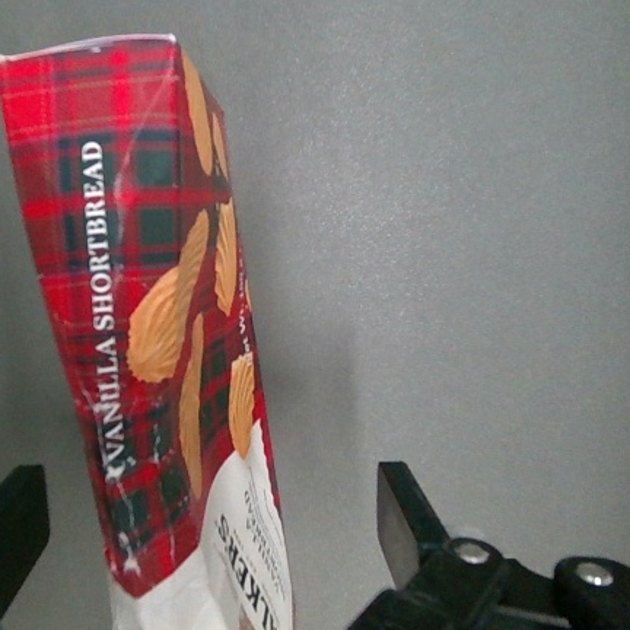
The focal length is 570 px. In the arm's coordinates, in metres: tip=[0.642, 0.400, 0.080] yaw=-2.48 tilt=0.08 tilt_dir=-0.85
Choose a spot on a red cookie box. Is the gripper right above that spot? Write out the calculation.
Red cookie box: pixel (161, 353)
Spot straight below the gripper: (207, 468)
Error right in the picture: about -0.006 m
Error up in the picture: about 0.041 m
Picture right, in the arm's axes = (cos(yaw), sin(yaw)) = (cos(-2.48), sin(-2.48)) = (-0.789, -0.614)
Picture up, in the arm's axes = (-sin(yaw), cos(yaw)) = (0.614, -0.789)
Move = error right * picture right + error up * picture up = -0.006 * (-0.789, -0.614) + 0.041 * (0.614, -0.789) = (0.030, -0.029) m
Goal = tip + move = (0.642, 0.400) + (0.030, -0.029) = (0.672, 0.371) m
Distance to move = sqrt(0.030^2 + (-0.029)^2) = 0.042 m
Lined up (within 0.02 m)? 0.042 >= 0.02, so no
